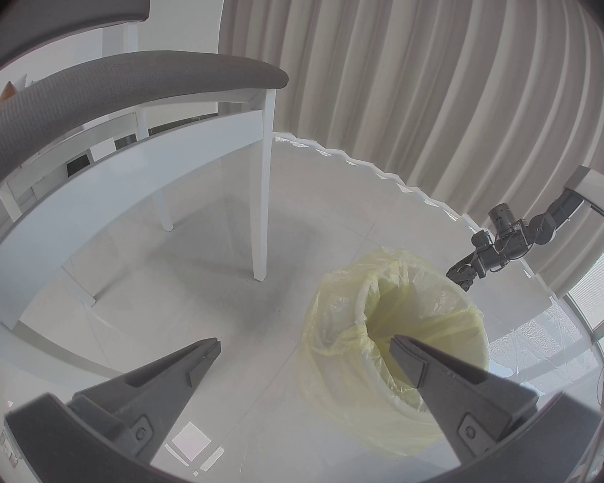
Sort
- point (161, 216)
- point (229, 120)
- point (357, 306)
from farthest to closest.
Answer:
point (161, 216)
point (357, 306)
point (229, 120)

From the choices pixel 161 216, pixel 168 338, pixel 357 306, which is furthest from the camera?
pixel 161 216

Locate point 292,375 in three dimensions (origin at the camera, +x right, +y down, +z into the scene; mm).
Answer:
(-19, 286, 347)

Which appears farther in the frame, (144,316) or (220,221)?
(220,221)

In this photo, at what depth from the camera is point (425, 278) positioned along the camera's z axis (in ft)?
0.893

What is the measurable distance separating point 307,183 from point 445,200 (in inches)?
37.19

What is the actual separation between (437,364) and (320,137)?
148.1 centimetres

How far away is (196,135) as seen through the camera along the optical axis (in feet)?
0.434

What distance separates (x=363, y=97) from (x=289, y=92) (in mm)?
572

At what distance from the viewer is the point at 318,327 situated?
242 millimetres

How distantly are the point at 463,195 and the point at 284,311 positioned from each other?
1.268 m

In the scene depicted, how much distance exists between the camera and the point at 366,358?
172 mm

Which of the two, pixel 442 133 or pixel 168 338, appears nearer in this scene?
pixel 168 338

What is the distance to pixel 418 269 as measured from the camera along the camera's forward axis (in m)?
0.274

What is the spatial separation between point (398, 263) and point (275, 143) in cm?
133.7

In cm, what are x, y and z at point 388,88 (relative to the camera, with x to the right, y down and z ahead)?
(51.9, -92.7, 88.5)

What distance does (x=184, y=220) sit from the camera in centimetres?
61.8

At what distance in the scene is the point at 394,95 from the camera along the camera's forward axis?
90.2 cm

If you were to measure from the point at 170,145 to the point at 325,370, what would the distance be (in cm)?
30.4

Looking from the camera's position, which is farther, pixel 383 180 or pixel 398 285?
pixel 383 180

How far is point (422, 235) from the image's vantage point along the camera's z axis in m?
0.786

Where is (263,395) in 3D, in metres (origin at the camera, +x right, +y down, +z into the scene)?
(-0.077, 0.313, 0.307)

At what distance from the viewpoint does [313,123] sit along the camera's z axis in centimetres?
127.2
